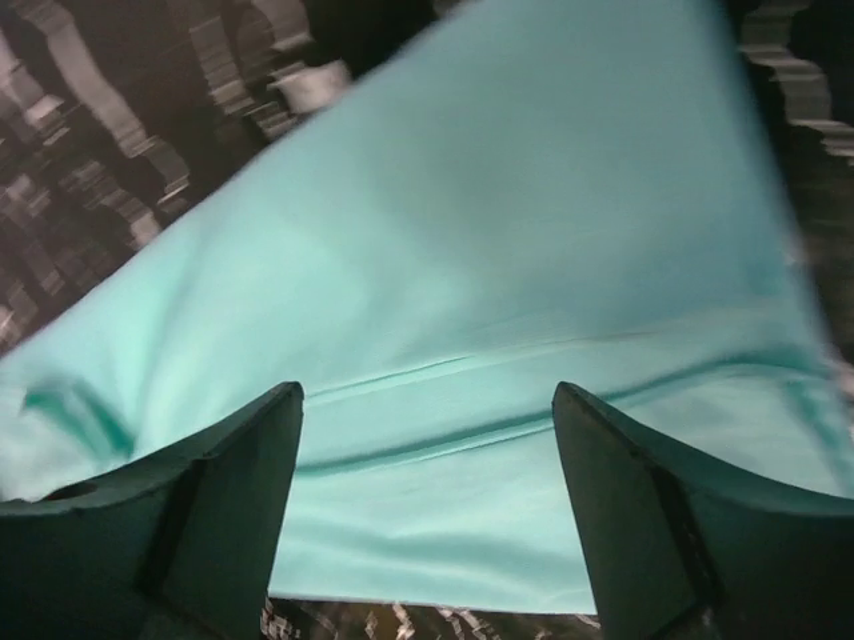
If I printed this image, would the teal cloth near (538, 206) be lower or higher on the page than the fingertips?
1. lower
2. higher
2. higher
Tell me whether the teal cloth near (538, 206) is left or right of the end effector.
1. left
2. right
2. right
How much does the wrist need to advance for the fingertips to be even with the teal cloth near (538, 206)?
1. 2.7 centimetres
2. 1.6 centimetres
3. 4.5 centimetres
3. 4.5 centimetres
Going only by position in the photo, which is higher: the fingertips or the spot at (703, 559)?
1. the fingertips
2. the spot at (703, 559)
1. the fingertips
